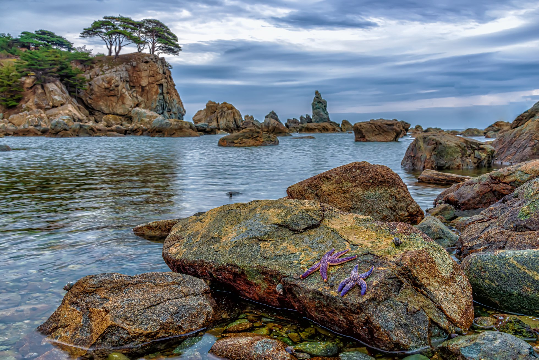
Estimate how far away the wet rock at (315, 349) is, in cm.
318.9
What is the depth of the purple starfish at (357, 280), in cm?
330.7
